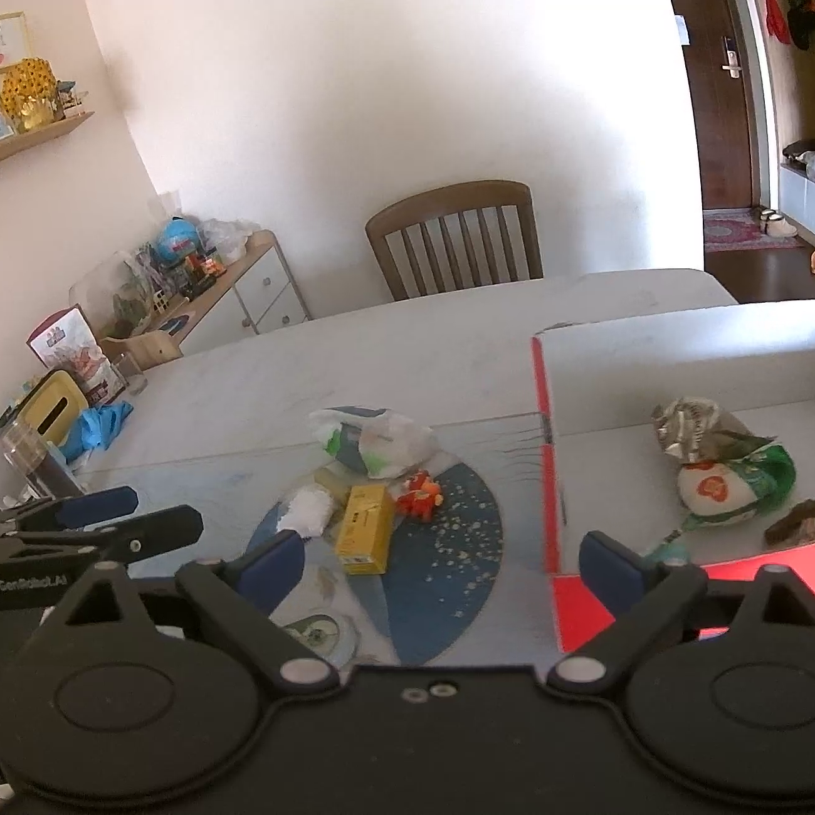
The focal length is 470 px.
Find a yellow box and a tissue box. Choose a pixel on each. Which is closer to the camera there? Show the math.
Yellow box: pixel (365, 528), depth ~ 35.6 cm
Tissue box: pixel (54, 408), depth ~ 67.8 cm
Comparison: 35.6 < 67.8
Answer: yellow box
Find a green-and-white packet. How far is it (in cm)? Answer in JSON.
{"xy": [368, 439], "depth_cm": 41.1}
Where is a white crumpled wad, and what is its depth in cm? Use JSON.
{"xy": [308, 511], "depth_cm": 40.0}
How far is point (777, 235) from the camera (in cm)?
207.7
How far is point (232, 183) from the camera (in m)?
1.187
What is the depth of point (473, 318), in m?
0.615
